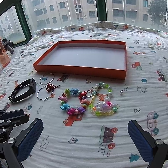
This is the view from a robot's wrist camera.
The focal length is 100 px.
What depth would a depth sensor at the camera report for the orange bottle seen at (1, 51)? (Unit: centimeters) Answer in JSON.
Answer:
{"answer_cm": 44.6}
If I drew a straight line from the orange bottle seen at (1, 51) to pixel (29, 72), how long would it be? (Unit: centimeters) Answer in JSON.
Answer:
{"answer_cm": 35.3}
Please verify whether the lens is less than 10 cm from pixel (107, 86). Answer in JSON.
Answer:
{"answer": false}
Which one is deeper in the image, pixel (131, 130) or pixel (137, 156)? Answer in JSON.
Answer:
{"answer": "pixel (137, 156)"}
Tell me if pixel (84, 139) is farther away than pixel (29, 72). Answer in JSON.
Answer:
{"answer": false}
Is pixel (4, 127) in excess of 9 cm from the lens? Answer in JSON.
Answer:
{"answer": true}
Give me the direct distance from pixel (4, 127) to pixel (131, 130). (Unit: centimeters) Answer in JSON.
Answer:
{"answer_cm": 19.1}
